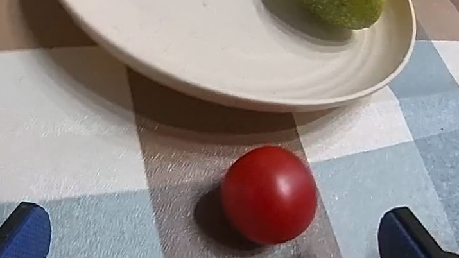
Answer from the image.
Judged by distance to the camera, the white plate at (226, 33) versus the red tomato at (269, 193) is farther.
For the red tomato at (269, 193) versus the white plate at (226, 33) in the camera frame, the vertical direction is down.
